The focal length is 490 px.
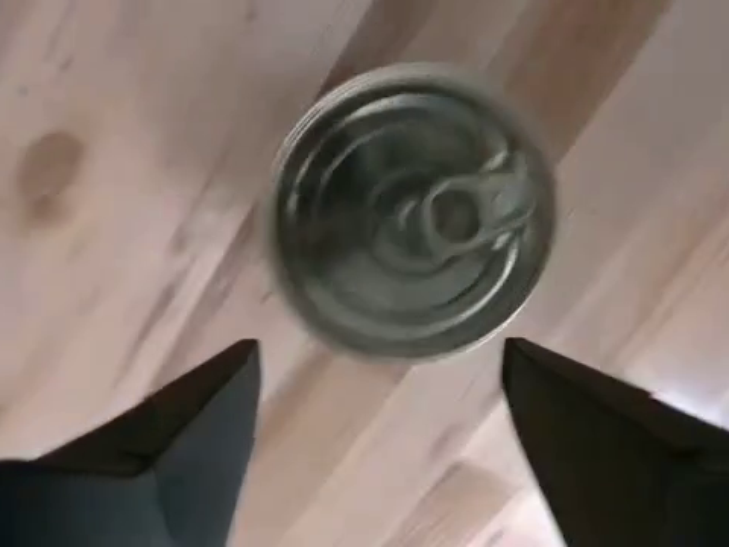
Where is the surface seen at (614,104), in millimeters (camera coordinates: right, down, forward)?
(91, -62, 182)

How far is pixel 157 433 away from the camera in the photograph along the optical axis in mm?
64

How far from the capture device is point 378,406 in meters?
0.208

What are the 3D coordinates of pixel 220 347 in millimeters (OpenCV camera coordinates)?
(-56, 29, 190)

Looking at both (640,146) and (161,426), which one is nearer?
(161,426)

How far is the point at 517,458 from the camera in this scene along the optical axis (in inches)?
8.92

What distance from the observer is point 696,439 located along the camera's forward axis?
0.064 m

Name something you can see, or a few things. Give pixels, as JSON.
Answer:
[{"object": "tin", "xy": [413, 213]}]

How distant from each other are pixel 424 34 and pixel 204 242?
0.105 meters

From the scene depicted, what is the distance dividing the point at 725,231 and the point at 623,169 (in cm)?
5.5

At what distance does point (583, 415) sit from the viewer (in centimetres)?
7.8

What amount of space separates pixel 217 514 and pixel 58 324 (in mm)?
136

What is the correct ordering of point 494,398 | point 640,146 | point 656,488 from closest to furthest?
point 656,488, point 640,146, point 494,398

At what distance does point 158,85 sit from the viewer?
0.522ft

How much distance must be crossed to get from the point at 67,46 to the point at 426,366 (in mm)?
172

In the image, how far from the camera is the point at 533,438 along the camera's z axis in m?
0.094

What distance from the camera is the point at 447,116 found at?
0.551ft

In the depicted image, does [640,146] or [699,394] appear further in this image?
[699,394]
